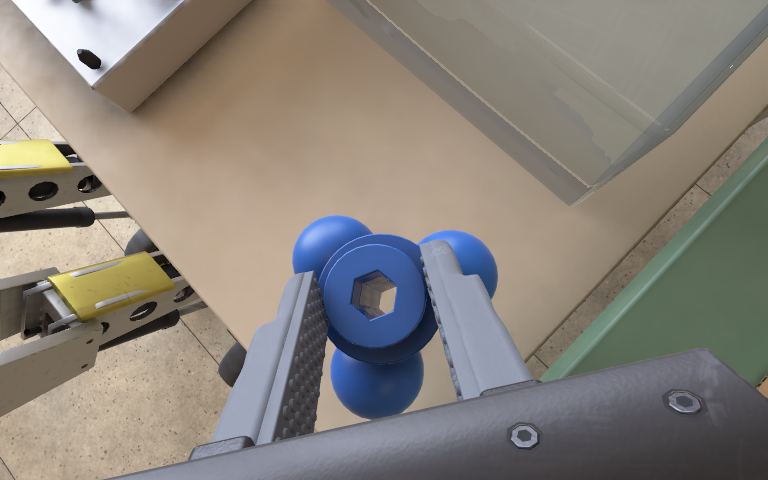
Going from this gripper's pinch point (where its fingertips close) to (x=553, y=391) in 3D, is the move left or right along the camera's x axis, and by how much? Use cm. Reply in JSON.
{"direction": "right", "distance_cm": 2.9}

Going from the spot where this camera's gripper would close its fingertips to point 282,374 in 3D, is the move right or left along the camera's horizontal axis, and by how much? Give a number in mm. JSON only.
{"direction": "left", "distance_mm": 20}

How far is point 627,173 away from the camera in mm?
287

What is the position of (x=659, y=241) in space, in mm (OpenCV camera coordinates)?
(690, 4, 1039)

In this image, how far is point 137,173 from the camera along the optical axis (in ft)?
1.07

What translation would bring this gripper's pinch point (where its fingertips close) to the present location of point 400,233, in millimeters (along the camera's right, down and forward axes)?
(16, -19, 145)

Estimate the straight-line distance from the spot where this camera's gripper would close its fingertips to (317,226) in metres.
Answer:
0.05

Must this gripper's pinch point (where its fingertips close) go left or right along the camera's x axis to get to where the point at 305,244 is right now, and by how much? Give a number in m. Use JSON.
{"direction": "left", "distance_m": 0.030}

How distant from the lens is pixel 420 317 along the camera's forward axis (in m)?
0.14

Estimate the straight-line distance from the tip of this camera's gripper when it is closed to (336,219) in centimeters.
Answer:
4.6

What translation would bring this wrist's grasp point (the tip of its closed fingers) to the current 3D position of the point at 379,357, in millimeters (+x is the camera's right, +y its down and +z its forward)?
(2, 29, 3)

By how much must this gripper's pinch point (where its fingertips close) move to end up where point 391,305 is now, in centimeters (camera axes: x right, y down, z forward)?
(0.9, 3.1, 13.6)

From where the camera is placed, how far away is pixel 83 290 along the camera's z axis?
46.6 cm

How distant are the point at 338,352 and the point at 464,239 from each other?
2.86 inches

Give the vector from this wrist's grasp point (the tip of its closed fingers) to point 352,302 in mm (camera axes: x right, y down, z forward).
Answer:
(-7, 7, -6)

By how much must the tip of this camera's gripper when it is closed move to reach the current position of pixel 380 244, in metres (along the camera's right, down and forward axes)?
(0.003, -0.013, -0.006)

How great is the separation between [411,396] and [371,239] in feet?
0.22

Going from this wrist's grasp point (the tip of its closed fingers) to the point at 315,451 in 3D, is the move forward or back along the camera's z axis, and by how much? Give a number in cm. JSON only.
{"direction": "back", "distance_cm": 9.1}

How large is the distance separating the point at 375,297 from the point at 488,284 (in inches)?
2.24

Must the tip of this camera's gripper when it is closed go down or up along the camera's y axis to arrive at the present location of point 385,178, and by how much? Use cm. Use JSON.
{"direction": "up", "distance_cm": 6.0}
